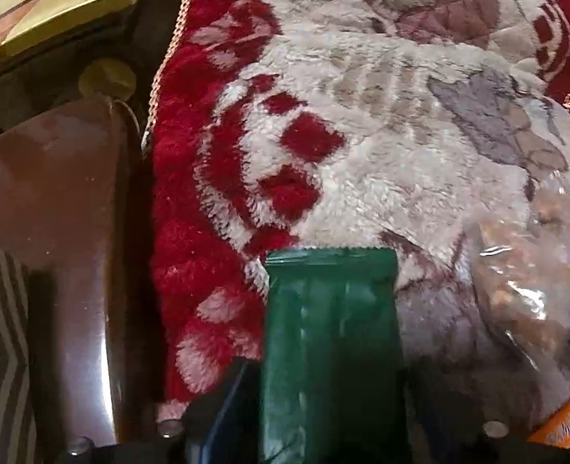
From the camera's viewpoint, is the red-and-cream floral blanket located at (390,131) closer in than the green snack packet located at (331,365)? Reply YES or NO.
NO
